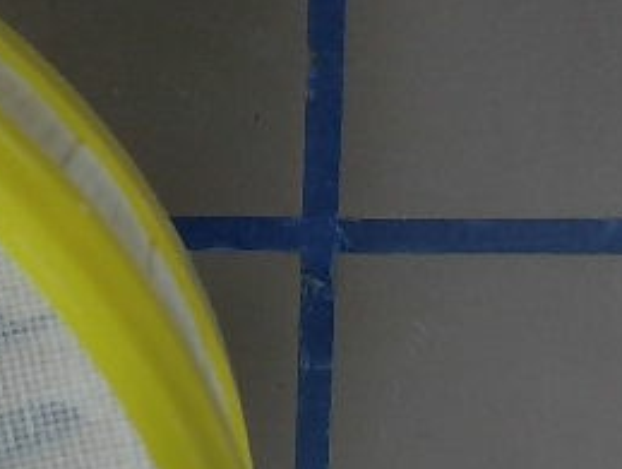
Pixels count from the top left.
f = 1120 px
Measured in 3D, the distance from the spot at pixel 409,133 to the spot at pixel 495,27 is 1.4 inches.
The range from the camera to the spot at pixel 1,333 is 5.6 inches.
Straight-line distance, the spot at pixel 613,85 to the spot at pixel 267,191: 3.8 inches.
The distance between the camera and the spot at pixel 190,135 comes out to 12.0 inches.
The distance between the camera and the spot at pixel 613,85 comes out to 12.3 inches.
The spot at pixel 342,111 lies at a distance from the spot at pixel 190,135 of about 1.6 inches.
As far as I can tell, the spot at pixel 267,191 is 12.2 inches from the camera.
